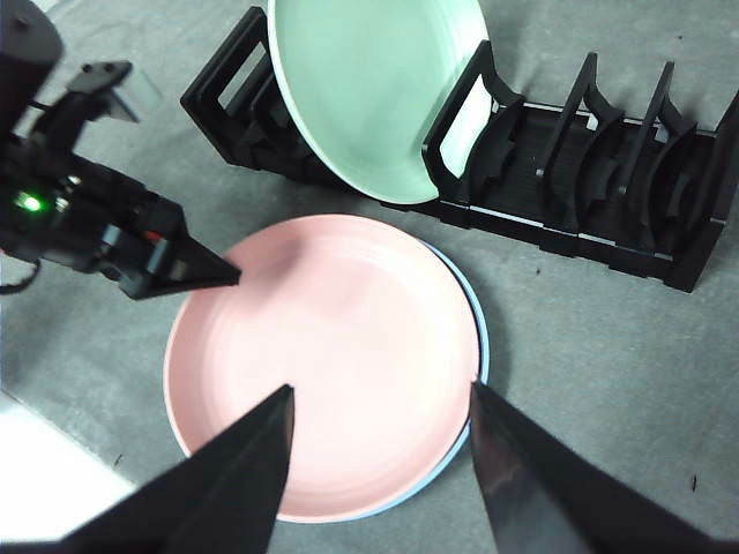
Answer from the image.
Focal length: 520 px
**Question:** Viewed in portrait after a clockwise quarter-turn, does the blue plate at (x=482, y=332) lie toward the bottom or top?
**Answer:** Bottom.

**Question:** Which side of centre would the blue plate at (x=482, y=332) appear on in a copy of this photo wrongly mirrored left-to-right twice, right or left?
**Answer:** Right.

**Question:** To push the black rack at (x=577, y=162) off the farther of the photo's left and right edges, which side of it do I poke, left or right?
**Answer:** Right.

